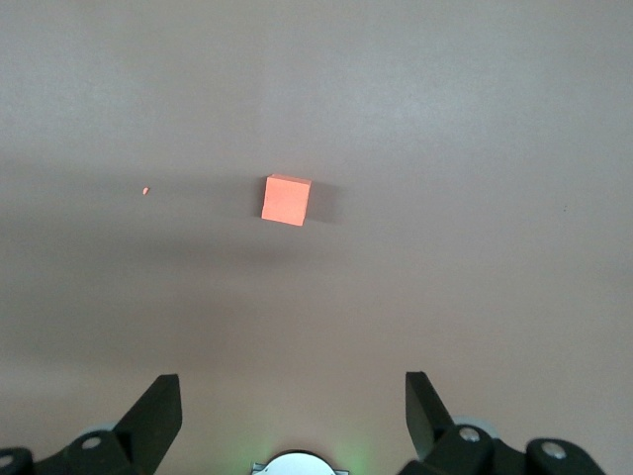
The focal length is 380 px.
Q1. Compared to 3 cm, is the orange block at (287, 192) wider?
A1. yes

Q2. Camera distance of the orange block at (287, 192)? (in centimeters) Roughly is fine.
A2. 54 cm

